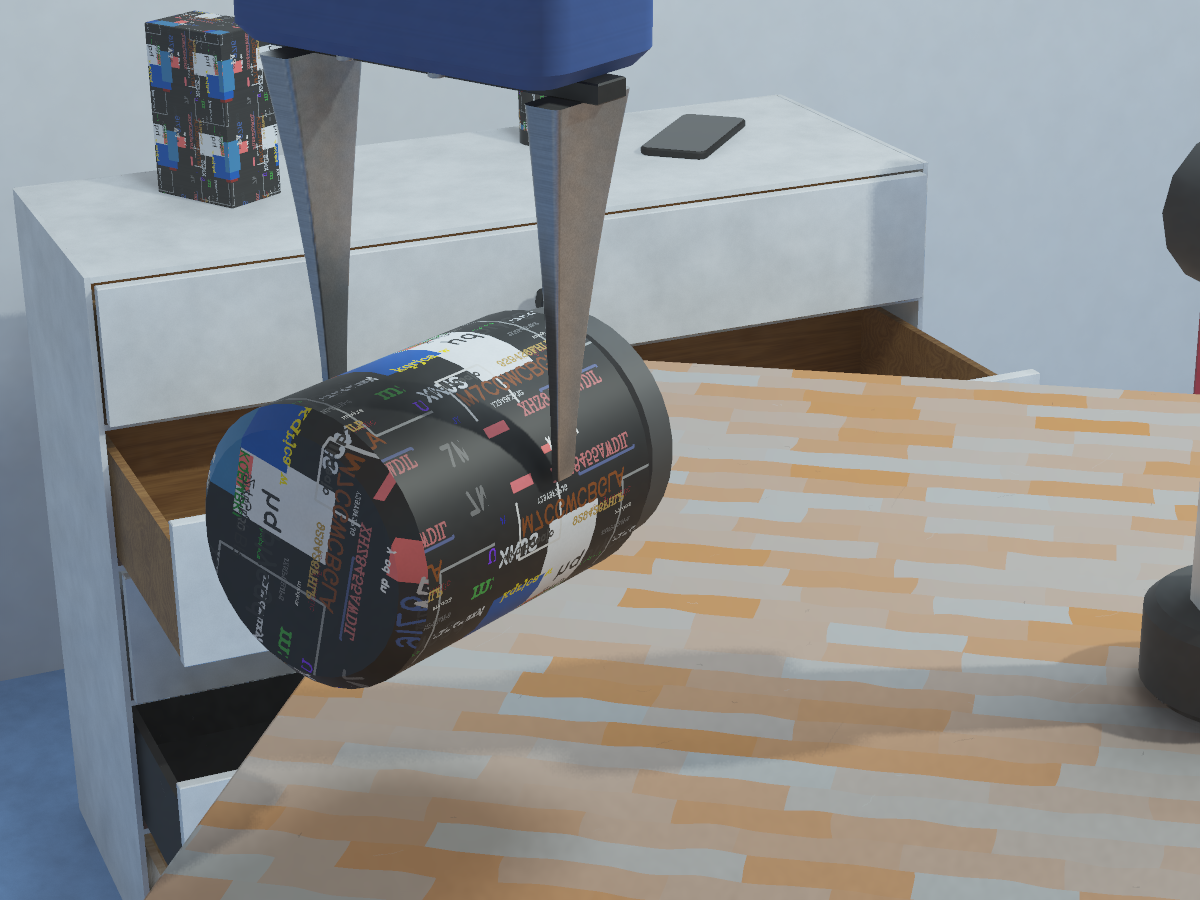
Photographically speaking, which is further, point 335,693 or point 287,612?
point 335,693

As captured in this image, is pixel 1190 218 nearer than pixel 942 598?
Yes

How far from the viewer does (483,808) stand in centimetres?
82.2

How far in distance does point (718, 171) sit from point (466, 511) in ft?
5.39

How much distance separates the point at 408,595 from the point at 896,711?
0.26 m

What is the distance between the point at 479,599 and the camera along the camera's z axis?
2.340 ft

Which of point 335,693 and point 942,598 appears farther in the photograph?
point 942,598

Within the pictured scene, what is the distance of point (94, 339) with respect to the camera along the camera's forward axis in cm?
205.5

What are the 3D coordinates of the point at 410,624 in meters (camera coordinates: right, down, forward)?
(-0.054, 0.049, 0.693)

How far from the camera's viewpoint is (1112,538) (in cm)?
101.9

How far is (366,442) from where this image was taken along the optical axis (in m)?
0.69

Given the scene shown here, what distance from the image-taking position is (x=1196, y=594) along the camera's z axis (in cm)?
87.7

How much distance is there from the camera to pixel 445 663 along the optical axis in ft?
3.02

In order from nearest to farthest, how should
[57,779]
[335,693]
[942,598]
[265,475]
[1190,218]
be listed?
[265,475] → [1190,218] → [335,693] → [942,598] → [57,779]

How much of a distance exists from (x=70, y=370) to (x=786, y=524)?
1.26m

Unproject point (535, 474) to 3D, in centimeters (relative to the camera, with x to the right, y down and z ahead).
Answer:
(-1.9, 0.7, 72.3)

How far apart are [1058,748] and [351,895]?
25.4 centimetres

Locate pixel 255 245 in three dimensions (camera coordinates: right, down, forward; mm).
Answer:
(-297, -176, 2114)

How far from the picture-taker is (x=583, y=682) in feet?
2.97

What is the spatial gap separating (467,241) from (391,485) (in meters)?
1.48

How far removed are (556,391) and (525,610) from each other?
26.5cm

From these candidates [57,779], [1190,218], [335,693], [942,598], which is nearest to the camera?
[1190,218]

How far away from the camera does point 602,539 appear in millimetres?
761
